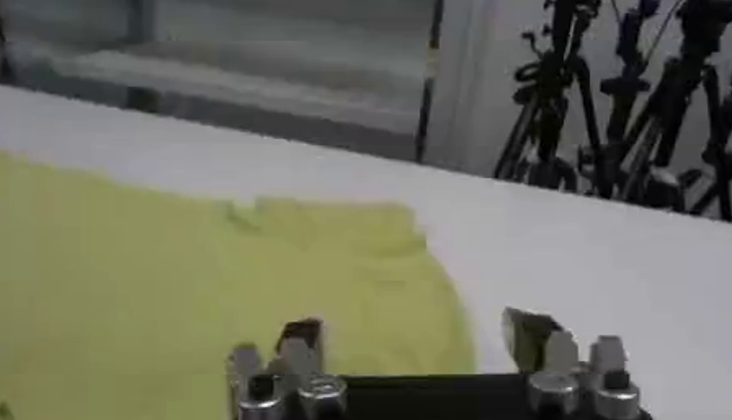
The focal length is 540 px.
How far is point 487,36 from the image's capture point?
148.7 centimetres

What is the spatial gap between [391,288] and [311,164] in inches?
10.65

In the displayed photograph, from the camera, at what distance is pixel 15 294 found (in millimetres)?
377

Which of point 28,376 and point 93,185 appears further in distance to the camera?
point 93,185

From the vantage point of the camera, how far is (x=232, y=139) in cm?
69.9

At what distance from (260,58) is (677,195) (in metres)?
1.107

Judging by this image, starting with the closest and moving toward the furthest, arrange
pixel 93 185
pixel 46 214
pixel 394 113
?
pixel 46 214
pixel 93 185
pixel 394 113

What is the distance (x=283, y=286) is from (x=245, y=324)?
5.2cm

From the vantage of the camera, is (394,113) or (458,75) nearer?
(394,113)

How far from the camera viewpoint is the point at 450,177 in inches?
25.36

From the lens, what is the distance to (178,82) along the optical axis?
1239 mm

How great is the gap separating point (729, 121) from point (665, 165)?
0.176 metres

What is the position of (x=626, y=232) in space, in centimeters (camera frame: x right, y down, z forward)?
(27.3, 2.4, 54.5)

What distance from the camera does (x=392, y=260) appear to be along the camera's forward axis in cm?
45.6

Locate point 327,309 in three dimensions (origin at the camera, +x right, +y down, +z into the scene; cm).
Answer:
(-2.7, 7.1, 38.8)

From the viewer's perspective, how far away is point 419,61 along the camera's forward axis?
1.427 meters

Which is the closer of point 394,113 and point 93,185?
point 93,185

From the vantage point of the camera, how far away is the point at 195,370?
32.3 centimetres

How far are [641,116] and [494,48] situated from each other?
1.561ft

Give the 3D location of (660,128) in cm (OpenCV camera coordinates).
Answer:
(63.6, -17.6, 111.8)

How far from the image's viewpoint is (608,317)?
1.316 feet

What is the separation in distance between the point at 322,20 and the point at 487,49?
460mm

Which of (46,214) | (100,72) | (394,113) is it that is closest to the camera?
(46,214)
